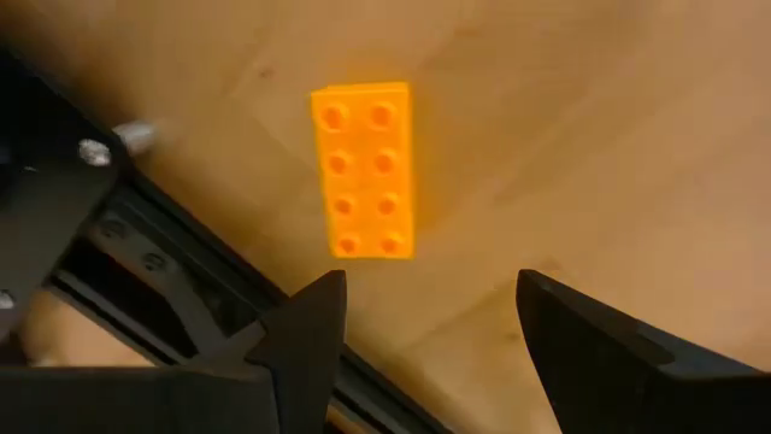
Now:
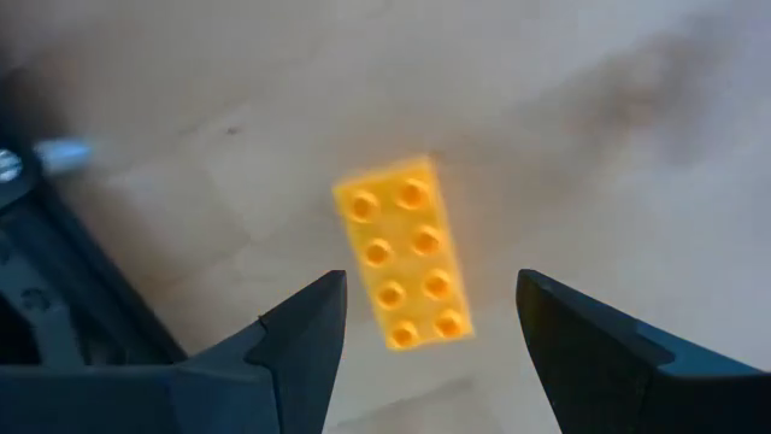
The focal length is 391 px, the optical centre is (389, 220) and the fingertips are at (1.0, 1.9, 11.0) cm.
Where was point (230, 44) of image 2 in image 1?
out of view
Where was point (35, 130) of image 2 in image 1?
[112, 118]
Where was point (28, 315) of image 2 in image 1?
[152, 276]
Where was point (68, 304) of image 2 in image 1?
[179, 262]
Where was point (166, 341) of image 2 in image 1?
[267, 283]
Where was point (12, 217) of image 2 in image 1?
[119, 197]
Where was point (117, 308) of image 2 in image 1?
[217, 262]
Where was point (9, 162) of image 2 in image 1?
[97, 148]
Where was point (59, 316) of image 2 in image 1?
[176, 273]
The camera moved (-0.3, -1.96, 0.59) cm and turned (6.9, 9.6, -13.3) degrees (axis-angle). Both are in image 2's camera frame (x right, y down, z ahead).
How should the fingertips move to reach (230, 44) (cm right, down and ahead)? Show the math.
In image 1: out of view, so can't triangulate
Depth ~ 13.8 cm
Right of the camera = (x - centre x) * depth / focal length = (230 - 389) * 13.8 / 391 = -5.6 cm
Down from the camera = (y - centre y) * depth / focal length = (44 - 220) * 13.8 / 391 = -6.2 cm
Offset = (right, down, depth) - fingertips = (-5.6, -6.2, 13.8) - (1.0, 1.9, 11.0) = (-6.6, -8.1, 2.8) cm
If I closed now, would that point be between the fingertips? no
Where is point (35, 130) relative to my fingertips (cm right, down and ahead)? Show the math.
In image 1: (112, 118)
Lens distortion: small
Without the rotation = (112, 118) rotated by (-6.9, -9.6, 13.3) degrees = (44, 81)
Parallax in y = 81 - 130 = -49 px
Pixels from centre = 81 - 220 = -139 px
Depth = (focal length * move down - pixels from centre * move ahead) / parallax = (391 * (-1.96) - (-139) * 0.59) / (-49) = (-766.36 - (-82.01)) / (-49) = -684.35 / (-49) = 14.0 cm
Right of the camera = (x - centre x) * depth / focal length = (35 - 389) * 14.0 / 391 = -12.7 cm
Down from the camera = (y - centre y) * depth / focal length = (130 - 220) * 14.0 / 391 = -3.2 cm
Offset = (right, down, depth) - fingertips = (-12.7, -3.2, 14.0) - (1.0, 1.9, 11.0) = (-13.7, -5.1, 3.0) cm
If I closed now, would that point be between the fingertips? no
